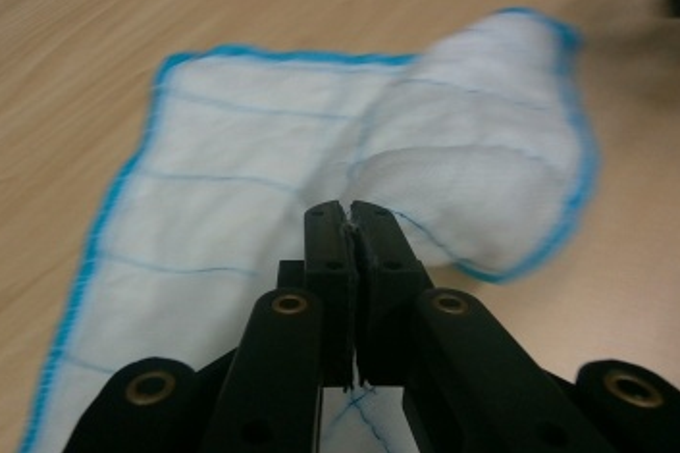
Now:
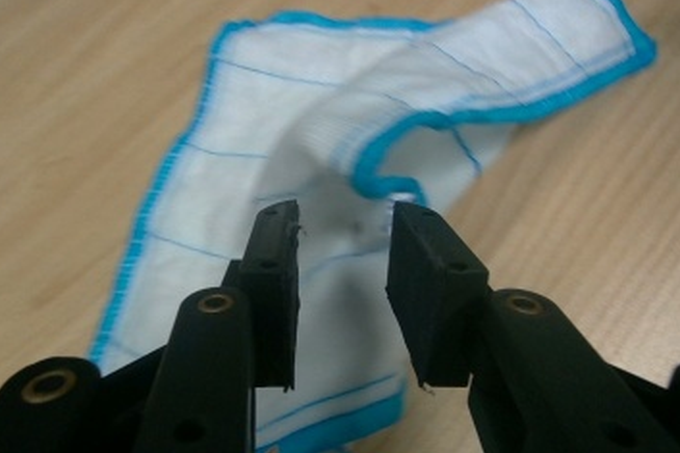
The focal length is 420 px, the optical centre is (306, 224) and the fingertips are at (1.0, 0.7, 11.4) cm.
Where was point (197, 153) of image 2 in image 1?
[145, 176]
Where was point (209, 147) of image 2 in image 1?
[156, 171]
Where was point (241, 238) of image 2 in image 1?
[189, 253]
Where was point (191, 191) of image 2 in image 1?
[141, 212]
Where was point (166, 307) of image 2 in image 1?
[118, 321]
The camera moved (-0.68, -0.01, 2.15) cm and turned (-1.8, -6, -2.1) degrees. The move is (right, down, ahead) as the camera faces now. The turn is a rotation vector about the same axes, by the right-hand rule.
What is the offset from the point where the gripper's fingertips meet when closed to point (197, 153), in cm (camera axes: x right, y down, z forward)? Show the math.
Match in image 1: (145, 176)
Lens distortion: small
Without the rotation = (145, 176) rotated by (1.8, 6, 2.1) degrees = (195, 159)
Disparity in y = 159 - 153 = 6 px, too small to triangulate
Depth ~ 19.5 cm
Right of the camera = (x - centre x) * depth / focal length = (197 - 306) * 19.5 / 420 = -5.1 cm
Down from the camera = (y - centre y) * depth / focal length = (153 - 224) * 19.5 / 420 = -3.3 cm
From the fingertips = (right, down, depth) - fingertips = (-5.1, -3.3, 19.5) - (1.0, 0.7, 11.4) = (-6.1, -4.0, 8.1) cm
Between the fingers? no
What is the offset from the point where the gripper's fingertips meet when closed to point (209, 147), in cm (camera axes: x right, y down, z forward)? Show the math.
Match in image 1: (156, 171)
Lens distortion: small
Without the rotation = (156, 171) rotated by (1.8, 6, 2.1) degrees = (206, 155)
Disparity in y = 155 - 147 = 8 px, too small to triangulate
Depth ~ 19.5 cm
Right of the camera = (x - centre x) * depth / focal length = (209 - 306) * 19.5 / 420 = -4.5 cm
Down from the camera = (y - centre y) * depth / focal length = (147 - 224) * 19.5 / 420 = -3.6 cm
From the fingertips = (right, down, depth) - fingertips = (-4.5, -3.6, 19.5) - (1.0, 0.7, 11.4) = (-5.5, -4.3, 8.1) cm
Between the fingers? no
